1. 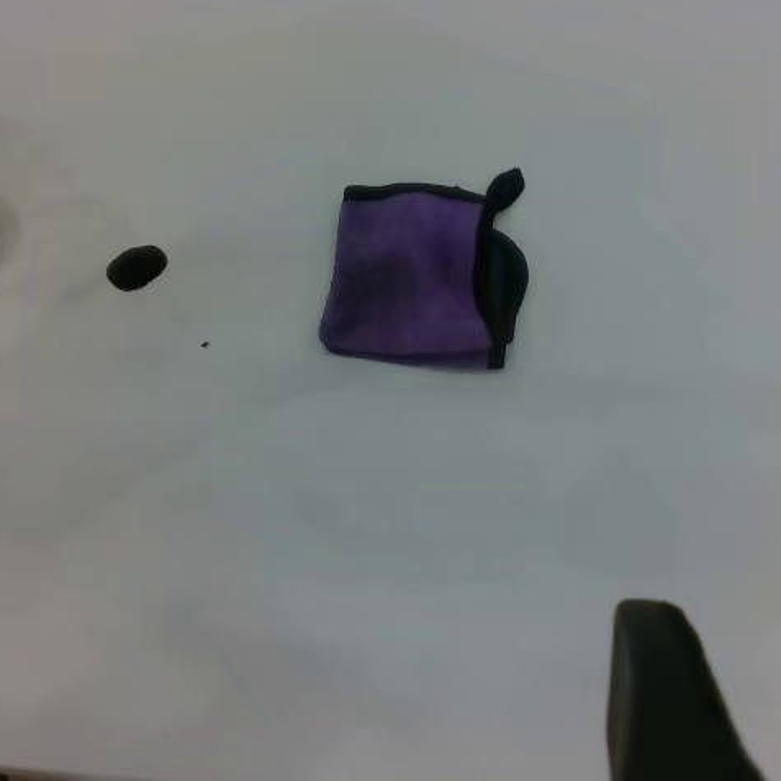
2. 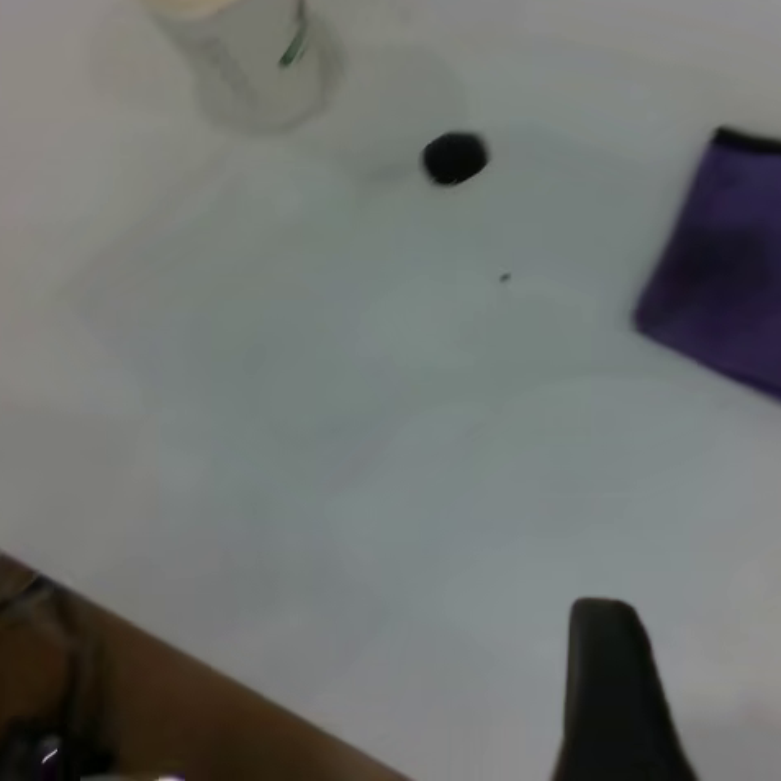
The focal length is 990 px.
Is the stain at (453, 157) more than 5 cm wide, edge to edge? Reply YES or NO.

NO

